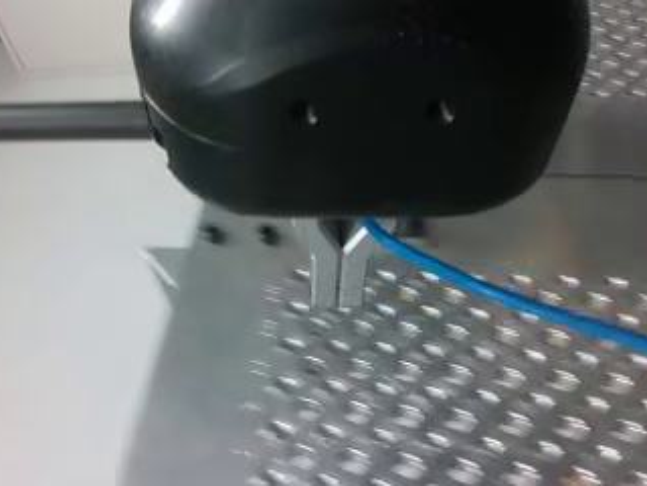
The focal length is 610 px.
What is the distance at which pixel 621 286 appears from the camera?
0.275 m

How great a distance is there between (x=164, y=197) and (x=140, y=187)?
0.257 ft

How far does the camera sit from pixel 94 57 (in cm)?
169.5

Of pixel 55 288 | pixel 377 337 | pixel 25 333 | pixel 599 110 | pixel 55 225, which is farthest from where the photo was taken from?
pixel 55 225

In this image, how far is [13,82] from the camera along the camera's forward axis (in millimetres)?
1755

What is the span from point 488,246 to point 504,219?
0.064 ft

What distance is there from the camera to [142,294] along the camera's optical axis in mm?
1174

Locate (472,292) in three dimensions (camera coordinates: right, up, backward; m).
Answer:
(0.067, -0.022, -0.281)

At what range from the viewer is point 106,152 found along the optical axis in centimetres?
150.2

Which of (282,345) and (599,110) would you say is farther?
(599,110)

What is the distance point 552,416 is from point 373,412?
68 millimetres

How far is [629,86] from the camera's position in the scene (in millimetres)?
371

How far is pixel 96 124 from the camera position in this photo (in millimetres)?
459

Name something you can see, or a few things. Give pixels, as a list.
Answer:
- shell (362, 100)
- blue cable (524, 306)

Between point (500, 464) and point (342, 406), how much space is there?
0.205 ft

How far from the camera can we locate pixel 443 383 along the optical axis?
0.824ft

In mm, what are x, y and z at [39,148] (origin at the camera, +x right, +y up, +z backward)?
(-722, 239, -1541)

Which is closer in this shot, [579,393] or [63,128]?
[579,393]
